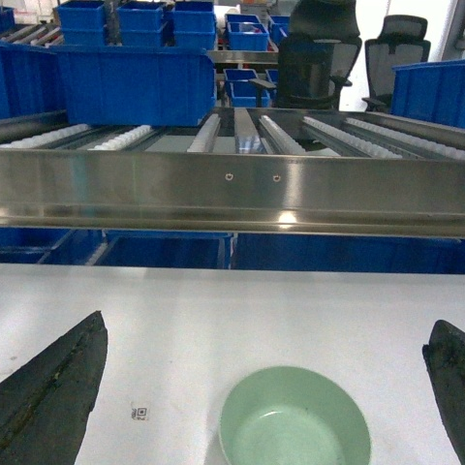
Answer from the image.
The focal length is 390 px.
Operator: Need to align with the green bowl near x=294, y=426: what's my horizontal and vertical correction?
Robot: right by 4.5 cm and down by 25.5 cm
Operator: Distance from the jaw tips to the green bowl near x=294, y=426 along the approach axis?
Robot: about 14.5 cm
